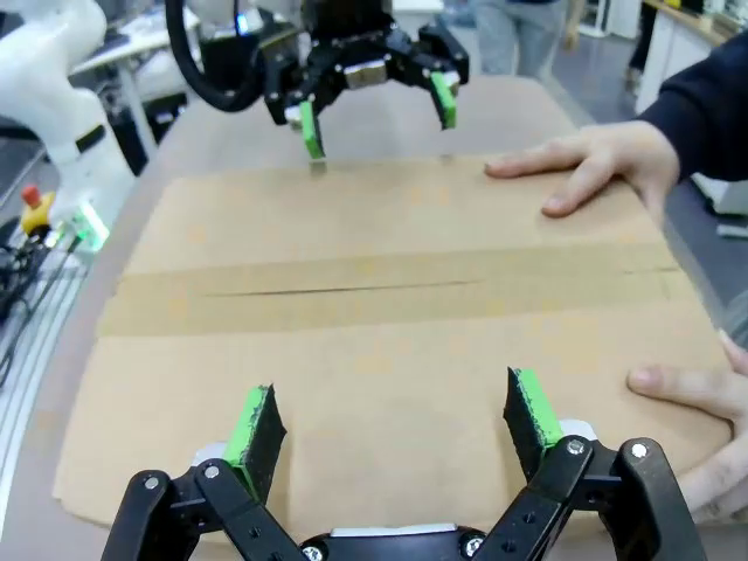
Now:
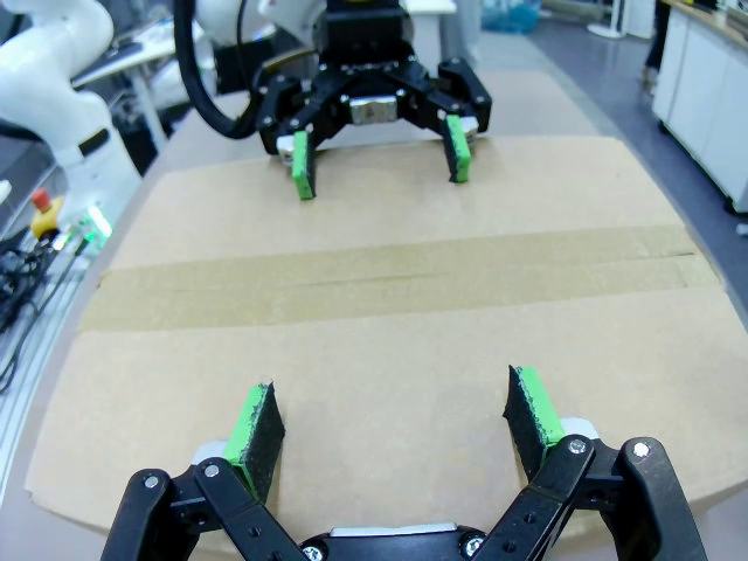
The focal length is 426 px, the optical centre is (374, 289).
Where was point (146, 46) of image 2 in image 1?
[133, 38]
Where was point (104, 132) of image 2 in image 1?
[100, 129]
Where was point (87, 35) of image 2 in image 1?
[83, 28]
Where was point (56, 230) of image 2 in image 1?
[48, 227]
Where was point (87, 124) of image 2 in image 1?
[84, 121]
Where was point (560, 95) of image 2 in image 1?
[550, 101]
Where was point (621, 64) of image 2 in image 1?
[605, 64]
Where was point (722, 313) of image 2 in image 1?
[705, 323]
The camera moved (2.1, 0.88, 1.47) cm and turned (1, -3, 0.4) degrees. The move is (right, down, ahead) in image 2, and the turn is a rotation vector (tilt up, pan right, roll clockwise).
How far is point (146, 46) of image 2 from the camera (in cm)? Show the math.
In image 1: (133, 38)
Lens distortion: too large to triangulate
Estimated depth: about 127.3 cm
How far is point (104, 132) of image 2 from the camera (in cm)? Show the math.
In image 1: (100, 129)
Lens distortion: too large to triangulate
Estimated depth: about 49.8 cm
